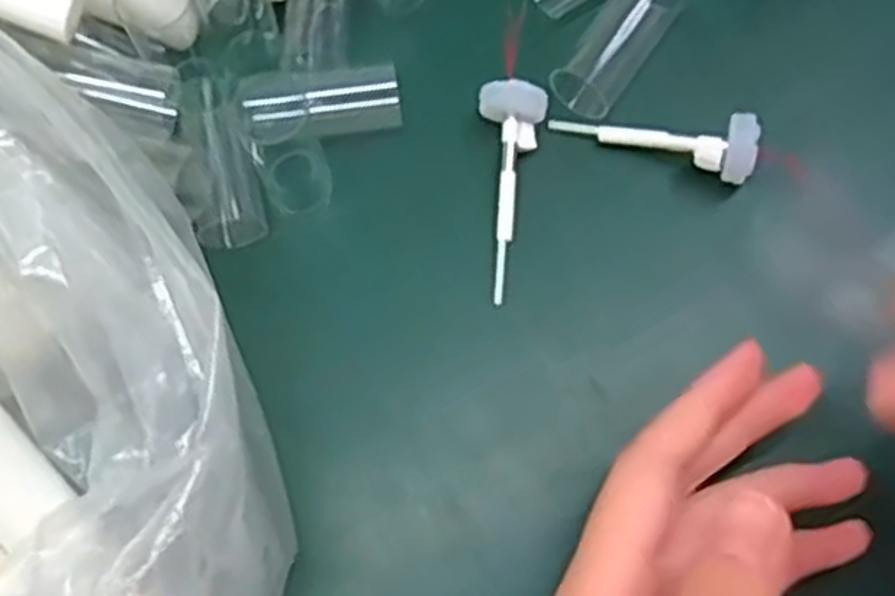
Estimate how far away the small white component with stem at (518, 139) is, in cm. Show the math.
Endpoints: (503, 77), (503, 303)
True size ≈ 6.9 cm
Size in pixels = 303 − 77 = 226 px
Focal length ≈ 950 px
Distance from the camera = focal length × true size / size in pixels = 950 × 6.9 / 226 = 29.0 cm
